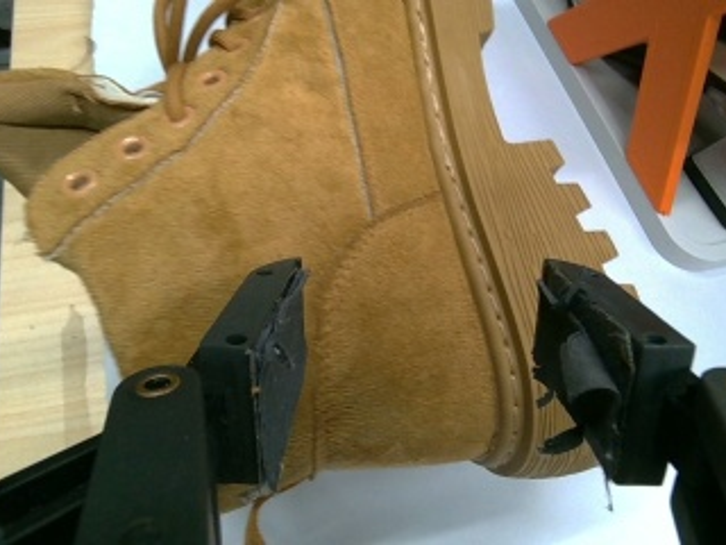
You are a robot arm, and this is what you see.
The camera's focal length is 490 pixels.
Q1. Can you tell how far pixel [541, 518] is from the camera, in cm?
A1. The distance from the camera to pixel [541, 518] is 18.9cm.

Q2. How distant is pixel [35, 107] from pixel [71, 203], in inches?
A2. The segment joining pixel [71, 203] and pixel [35, 107] has a length of 1.7in.

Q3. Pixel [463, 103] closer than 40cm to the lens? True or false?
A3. true

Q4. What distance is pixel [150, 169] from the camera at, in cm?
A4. The camera sees pixel [150, 169] at a depth of 12.8cm.

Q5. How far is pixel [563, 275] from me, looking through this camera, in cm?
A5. Looking through the camera, pixel [563, 275] is about 9.3cm away.

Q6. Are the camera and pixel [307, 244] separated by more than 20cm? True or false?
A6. false

